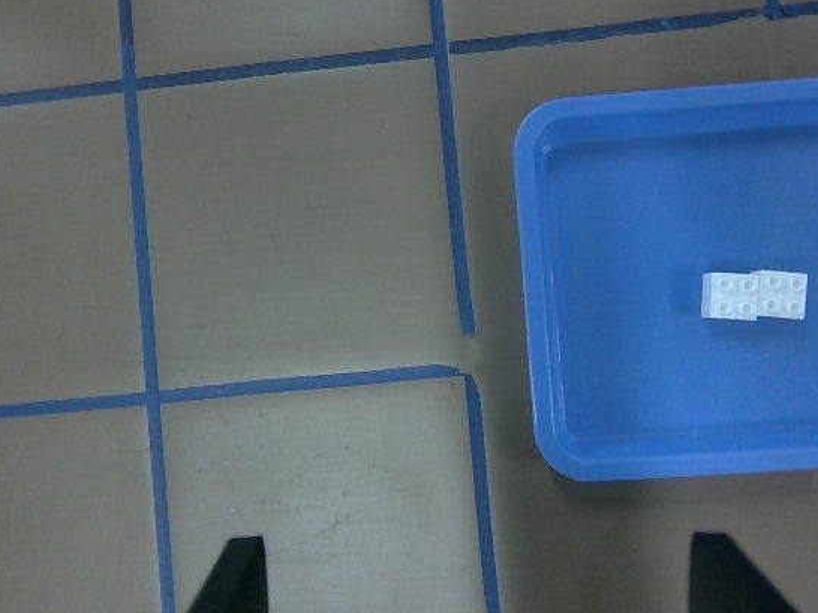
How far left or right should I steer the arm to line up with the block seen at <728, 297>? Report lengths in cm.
Right by 19.8 cm.
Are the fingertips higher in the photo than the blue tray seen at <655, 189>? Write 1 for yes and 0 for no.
0.
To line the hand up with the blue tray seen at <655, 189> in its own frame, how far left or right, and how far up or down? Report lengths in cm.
Right by 15.4 cm, up by 9.6 cm.
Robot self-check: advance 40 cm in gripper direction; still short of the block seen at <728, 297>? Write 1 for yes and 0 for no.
0
